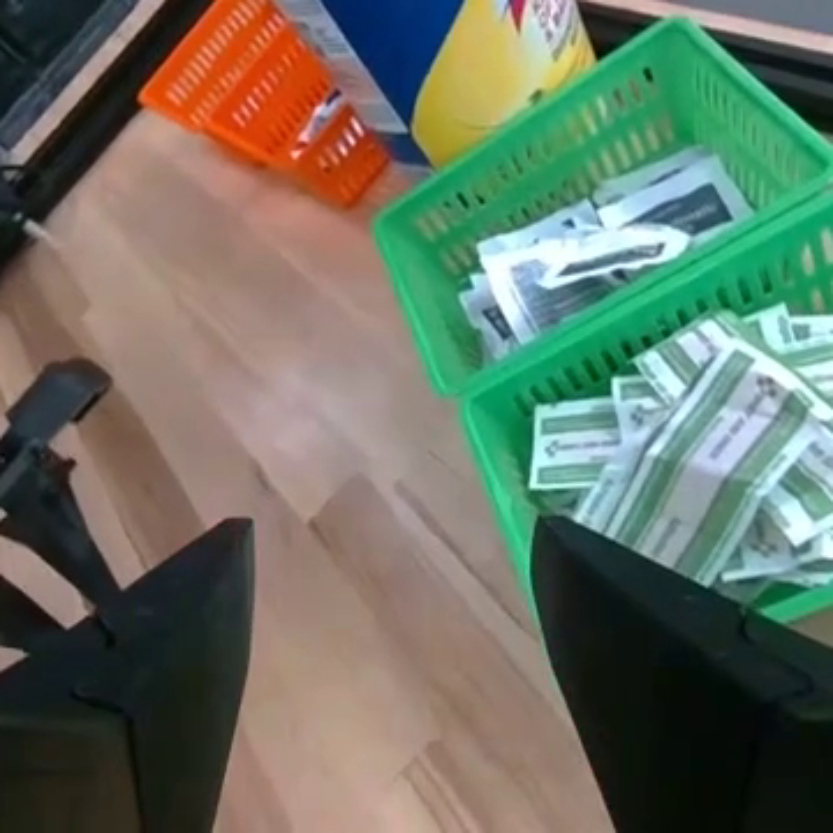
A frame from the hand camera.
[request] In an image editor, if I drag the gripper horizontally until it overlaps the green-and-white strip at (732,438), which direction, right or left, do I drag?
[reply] right
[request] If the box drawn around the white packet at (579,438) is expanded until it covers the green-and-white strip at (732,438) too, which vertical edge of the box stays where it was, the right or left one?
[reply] left
